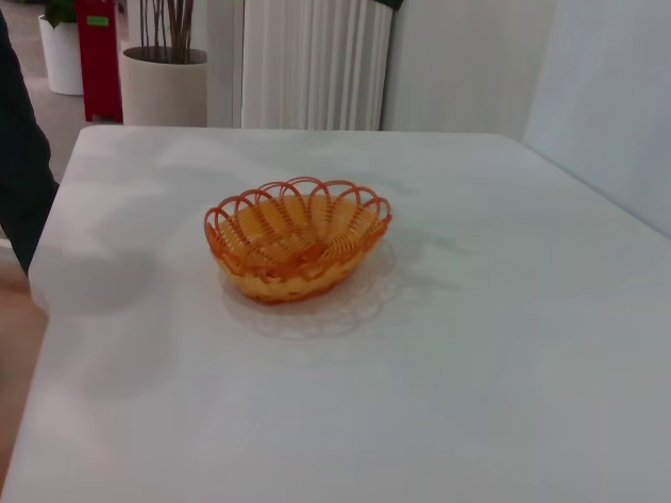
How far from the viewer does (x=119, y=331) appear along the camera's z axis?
43.0 cm

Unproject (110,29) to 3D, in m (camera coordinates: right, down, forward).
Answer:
(-1.024, -1.011, 2.970)

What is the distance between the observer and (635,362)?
0.450 m

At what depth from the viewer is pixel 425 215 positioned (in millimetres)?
657

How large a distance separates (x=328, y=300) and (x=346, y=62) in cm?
144.1

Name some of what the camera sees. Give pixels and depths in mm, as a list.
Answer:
- planter (166,86): 2182 mm

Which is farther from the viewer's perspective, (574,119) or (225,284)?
(574,119)

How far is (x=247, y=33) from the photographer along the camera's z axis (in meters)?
1.772

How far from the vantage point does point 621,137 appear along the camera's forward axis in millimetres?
735

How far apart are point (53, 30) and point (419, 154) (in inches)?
117.51

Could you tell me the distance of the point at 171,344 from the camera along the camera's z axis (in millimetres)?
423

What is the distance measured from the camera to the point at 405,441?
1.175 ft

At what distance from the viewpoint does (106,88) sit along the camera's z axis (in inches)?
121.51

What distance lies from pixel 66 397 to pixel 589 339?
1.155 ft

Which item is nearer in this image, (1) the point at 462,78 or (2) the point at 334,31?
(1) the point at 462,78

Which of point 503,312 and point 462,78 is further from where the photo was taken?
point 462,78

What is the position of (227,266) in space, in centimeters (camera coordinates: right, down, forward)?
(-7.7, 1.1, 45.5)

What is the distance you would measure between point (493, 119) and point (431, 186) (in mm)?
594
